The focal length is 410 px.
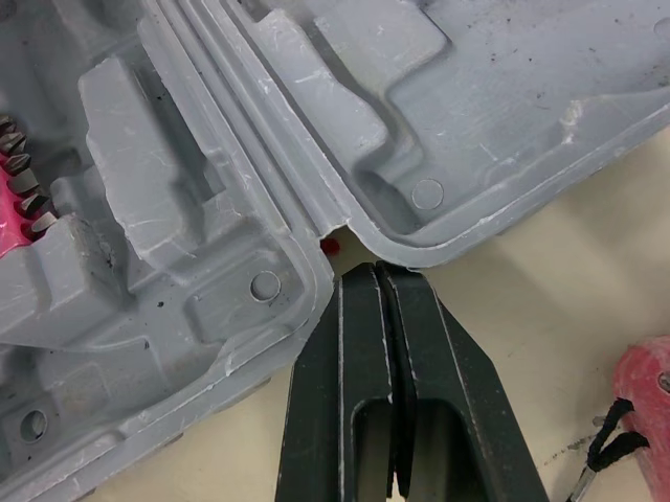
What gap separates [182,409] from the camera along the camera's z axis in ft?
0.28

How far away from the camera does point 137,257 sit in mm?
110

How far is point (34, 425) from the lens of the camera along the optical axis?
0.11 m

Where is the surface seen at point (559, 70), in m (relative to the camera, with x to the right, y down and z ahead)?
(0.057, -0.047, 0.103)

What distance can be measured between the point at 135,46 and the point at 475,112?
0.355 ft

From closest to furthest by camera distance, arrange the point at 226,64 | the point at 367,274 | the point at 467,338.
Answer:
the point at 467,338 → the point at 367,274 → the point at 226,64

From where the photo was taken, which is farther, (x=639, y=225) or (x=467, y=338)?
(x=639, y=225)

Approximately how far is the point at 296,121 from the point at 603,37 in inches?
3.20

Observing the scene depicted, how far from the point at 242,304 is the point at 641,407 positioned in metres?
0.10

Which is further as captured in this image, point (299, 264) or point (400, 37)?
point (400, 37)

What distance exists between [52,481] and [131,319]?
3.9cm

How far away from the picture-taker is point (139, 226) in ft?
0.33

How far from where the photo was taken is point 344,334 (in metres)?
0.07

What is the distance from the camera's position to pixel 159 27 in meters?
0.12

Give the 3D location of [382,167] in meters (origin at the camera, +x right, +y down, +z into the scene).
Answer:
(0.012, -0.021, 0.103)

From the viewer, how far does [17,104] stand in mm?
127

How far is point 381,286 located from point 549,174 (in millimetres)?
44

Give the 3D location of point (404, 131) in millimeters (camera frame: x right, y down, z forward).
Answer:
(18, -31, 105)

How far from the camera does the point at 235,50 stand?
11.3 centimetres

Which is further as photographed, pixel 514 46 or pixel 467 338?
pixel 514 46

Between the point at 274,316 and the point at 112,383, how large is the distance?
0.05 meters

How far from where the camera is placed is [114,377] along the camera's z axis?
107 millimetres

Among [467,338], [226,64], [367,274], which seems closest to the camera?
[467,338]
